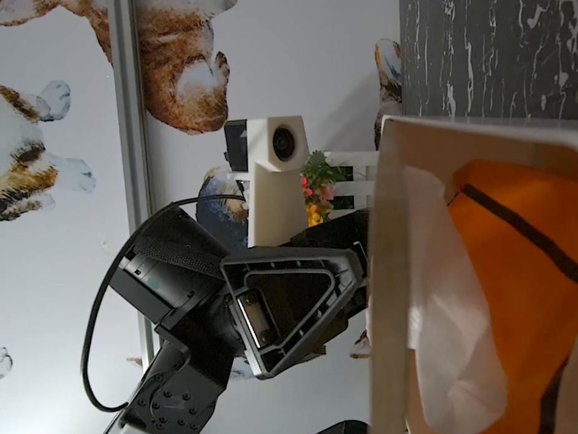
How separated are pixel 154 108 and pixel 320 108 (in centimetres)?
25.6

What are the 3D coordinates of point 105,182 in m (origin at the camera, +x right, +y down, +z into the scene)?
(-0.273, -0.046, 0.749)

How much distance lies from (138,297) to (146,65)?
48.3 centimetres

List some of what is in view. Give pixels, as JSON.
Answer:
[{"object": "orange pack", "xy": [530, 274]}]

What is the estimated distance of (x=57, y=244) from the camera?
76.2cm

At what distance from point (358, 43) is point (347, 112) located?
4.15 inches

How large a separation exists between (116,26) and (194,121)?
0.155 metres

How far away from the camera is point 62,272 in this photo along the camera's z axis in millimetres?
763

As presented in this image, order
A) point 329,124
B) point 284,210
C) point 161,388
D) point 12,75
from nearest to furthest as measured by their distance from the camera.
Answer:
point 284,210 → point 161,388 → point 329,124 → point 12,75

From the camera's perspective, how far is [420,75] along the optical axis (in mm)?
512

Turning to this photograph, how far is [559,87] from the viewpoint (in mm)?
207

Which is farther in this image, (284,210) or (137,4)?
(137,4)

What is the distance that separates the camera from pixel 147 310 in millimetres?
347

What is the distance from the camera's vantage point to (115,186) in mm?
748

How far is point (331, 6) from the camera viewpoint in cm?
70.5

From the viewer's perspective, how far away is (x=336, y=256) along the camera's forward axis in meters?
0.230

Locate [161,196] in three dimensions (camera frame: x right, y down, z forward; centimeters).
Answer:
(-19.1, -2.6, 74.1)

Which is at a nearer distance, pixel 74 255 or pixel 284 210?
pixel 284 210
